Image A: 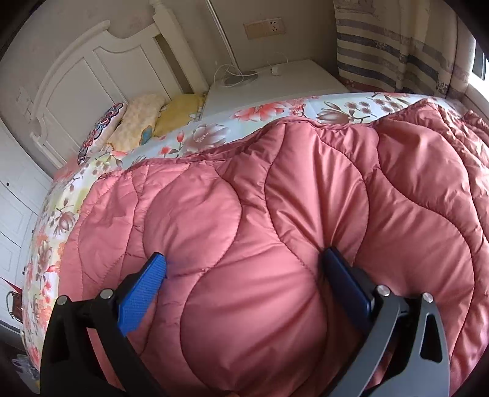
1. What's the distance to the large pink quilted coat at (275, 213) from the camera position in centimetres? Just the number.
10.7
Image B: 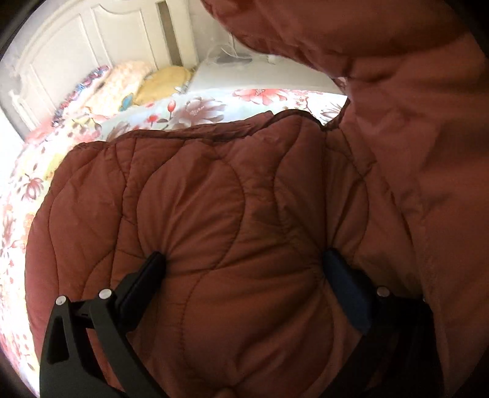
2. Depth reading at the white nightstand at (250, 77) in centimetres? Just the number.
54.5
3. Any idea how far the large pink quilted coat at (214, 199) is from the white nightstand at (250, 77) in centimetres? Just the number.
61.2
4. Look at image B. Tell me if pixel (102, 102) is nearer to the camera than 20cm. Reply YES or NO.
NO
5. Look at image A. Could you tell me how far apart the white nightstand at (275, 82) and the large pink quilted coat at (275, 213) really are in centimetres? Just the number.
68.4
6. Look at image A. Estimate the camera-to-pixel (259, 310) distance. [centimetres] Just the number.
8.2
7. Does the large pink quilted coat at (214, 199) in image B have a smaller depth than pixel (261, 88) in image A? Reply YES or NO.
YES
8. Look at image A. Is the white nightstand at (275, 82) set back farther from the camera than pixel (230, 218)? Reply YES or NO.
YES
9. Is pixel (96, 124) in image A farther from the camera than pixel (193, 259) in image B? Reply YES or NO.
YES
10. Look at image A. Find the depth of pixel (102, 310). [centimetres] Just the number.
5.1
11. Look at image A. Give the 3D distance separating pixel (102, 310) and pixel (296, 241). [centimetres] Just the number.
10.2
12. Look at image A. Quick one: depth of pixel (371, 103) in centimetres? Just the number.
20.4
